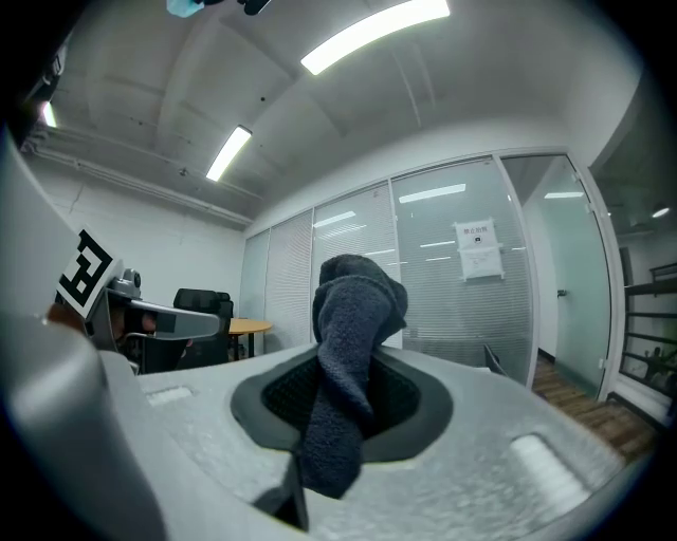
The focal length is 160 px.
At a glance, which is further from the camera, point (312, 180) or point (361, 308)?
point (312, 180)

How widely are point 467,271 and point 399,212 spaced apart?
85.0 centimetres

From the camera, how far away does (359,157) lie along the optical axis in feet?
6.589

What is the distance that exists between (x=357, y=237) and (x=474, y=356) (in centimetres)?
162.4

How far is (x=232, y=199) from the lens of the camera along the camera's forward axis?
3.535m

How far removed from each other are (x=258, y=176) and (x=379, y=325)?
13.966ft

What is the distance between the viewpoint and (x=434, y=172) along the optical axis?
1.391m

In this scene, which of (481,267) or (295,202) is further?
(295,202)

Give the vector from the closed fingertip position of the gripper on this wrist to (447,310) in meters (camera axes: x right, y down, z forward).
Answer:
(0.898, 0.316, 1.062)

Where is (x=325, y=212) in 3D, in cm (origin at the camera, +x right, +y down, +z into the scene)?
(-22.0, -74.5, 217.7)

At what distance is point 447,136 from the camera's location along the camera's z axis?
1.322 m

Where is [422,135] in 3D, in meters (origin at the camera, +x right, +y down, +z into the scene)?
(0.989, -1.581, 1.503)

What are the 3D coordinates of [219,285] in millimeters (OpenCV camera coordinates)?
(-2779, 456, 3149)

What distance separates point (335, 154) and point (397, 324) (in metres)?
2.868

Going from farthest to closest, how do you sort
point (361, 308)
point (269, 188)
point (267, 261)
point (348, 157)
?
point (269, 188) > point (267, 261) > point (348, 157) > point (361, 308)

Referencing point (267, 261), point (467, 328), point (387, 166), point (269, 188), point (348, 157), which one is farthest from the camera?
point (269, 188)

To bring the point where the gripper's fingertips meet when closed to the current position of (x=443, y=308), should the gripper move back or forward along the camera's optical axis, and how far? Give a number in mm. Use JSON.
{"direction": "forward", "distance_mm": 1084}

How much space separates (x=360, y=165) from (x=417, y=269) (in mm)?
1588

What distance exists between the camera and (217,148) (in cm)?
228.9

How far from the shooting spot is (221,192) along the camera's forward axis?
330.3 centimetres

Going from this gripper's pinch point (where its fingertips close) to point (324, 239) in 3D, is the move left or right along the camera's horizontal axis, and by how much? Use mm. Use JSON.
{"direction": "left", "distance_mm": 214}

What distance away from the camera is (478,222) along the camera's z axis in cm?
111.4

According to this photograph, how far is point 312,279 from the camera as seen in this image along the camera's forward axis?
82.56 inches

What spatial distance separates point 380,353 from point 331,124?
10.300ft

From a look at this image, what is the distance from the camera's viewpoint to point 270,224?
9.902ft

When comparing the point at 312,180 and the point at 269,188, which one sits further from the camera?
the point at 269,188

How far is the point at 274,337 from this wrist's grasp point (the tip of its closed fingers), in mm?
2764
